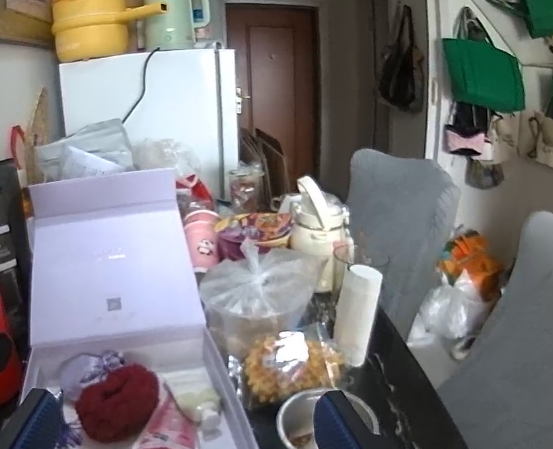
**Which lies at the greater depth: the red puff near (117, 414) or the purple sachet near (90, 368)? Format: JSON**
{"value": "purple sachet"}

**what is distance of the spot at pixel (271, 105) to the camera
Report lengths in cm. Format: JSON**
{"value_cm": 398.8}

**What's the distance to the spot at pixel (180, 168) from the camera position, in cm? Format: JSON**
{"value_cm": 90.8}

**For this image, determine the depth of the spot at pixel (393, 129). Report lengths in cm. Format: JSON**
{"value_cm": 258.7}

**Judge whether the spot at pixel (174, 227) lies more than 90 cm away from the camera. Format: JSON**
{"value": false}

